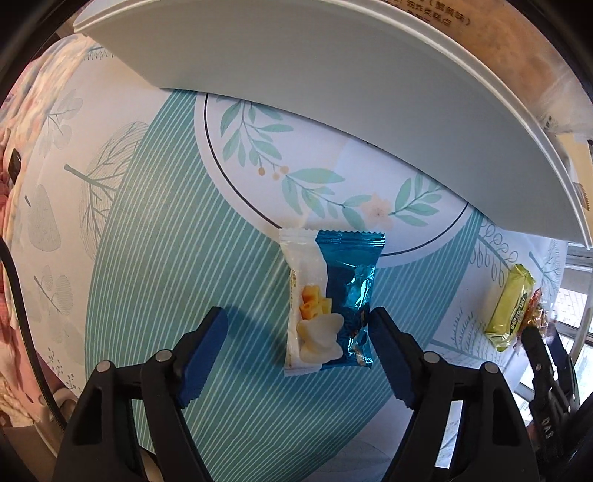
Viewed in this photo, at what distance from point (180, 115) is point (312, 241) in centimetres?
10.3

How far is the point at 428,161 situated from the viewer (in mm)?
89

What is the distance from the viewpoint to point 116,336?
0.11 metres

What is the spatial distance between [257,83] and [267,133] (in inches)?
1.12

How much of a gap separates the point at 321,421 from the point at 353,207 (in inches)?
5.15

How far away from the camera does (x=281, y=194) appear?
0.348ft

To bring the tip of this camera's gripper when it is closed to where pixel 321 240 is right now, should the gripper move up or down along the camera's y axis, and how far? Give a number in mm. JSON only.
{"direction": "up", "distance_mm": 39}

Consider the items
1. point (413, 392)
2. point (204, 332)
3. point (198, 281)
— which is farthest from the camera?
point (198, 281)

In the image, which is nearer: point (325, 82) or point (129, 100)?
point (325, 82)

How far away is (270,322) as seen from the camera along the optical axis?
0.11 meters

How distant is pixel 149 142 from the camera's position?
101 millimetres

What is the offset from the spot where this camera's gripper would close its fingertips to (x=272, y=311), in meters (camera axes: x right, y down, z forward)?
(-0.011, -0.005, -0.021)

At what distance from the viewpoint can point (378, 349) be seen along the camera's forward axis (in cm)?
9.3

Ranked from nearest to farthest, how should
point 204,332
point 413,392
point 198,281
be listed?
point 413,392, point 204,332, point 198,281

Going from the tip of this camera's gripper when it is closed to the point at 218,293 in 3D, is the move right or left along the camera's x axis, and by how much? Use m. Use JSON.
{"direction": "left", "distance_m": 0.038}

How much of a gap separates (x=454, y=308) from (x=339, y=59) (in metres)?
0.14

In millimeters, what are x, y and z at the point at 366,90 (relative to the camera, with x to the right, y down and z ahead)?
(24, -54, 60)

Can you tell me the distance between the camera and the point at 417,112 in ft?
0.19

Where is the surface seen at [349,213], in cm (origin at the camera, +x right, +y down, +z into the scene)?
(2.6, -1.8, 10.8)

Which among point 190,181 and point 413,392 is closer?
point 413,392

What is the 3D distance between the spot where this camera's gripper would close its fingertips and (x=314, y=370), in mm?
40

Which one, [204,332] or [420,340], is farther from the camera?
[420,340]

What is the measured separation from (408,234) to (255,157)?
0.09m

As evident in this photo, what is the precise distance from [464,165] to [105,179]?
193 mm

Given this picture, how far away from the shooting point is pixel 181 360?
6.7 cm

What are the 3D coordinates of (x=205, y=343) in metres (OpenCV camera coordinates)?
(-0.036, 0.037, 0.082)

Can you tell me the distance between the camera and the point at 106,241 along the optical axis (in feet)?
0.34
